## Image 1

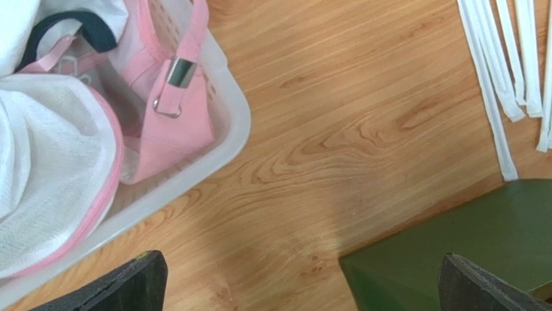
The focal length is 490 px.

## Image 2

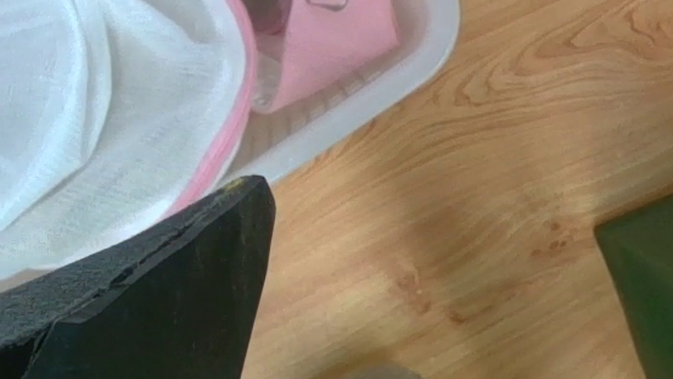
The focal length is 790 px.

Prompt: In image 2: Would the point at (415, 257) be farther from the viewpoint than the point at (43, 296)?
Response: Yes.

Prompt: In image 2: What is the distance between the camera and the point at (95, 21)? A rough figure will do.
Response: 35 centimetres.

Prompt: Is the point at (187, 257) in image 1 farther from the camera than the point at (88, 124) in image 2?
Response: Yes.

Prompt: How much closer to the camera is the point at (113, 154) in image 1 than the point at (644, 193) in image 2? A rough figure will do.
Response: 11 centimetres.

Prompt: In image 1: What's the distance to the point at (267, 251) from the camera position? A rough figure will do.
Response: 46 centimetres.

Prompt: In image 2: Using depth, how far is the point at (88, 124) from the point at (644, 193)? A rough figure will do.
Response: 30 centimetres.

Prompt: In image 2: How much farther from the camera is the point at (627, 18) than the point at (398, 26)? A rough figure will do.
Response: 7 centimetres.

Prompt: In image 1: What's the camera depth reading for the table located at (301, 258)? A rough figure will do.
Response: 46 centimetres.

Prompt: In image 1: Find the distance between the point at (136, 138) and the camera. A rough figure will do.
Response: 37 centimetres.

